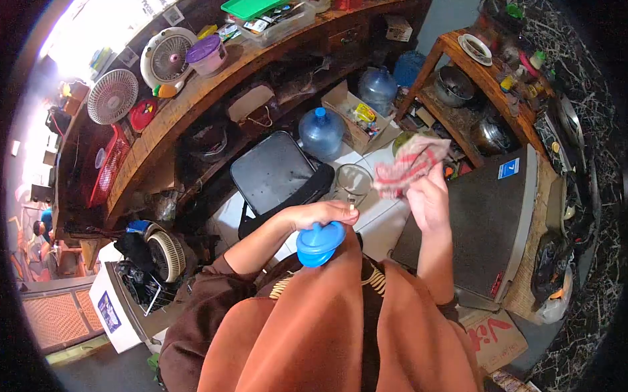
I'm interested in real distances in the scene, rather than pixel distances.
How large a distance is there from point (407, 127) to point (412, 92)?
36.1cm

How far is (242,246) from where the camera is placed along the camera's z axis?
0.341 metres

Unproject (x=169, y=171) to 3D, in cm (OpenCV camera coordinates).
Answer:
(-76.8, -13.5, 88.1)

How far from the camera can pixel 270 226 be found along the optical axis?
0.338 meters

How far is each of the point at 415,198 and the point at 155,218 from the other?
132.4cm

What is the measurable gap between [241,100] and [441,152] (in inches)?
55.26

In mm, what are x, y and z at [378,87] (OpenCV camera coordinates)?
(460, -785, 1278)

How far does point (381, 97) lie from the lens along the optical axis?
4.423 ft

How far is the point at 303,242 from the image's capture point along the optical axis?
32.0 centimetres

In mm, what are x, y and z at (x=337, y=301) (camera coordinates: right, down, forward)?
(24, 110, 193)

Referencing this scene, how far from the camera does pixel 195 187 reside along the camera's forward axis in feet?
3.420

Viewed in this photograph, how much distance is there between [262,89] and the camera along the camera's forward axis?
4.354 feet

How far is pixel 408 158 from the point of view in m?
0.271

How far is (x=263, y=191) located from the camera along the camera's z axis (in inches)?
41.61

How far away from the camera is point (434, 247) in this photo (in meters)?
0.274
